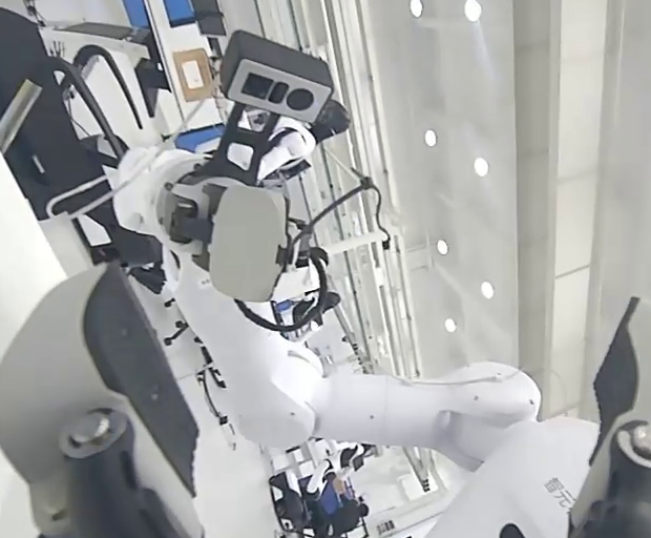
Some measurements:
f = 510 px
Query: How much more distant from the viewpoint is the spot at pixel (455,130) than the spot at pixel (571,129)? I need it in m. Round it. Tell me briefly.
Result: Roughly 1.1 meters.
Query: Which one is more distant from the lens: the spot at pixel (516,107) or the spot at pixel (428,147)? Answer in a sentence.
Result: The spot at pixel (428,147) is the more distant one.
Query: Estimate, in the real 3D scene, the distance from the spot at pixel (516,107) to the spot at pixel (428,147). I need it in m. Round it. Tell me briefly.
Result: Close to 1.3 meters.
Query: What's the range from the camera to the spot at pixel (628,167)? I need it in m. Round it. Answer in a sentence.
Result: That's 5.2 meters.
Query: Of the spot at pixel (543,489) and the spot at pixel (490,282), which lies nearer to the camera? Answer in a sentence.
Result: That would be the spot at pixel (543,489).
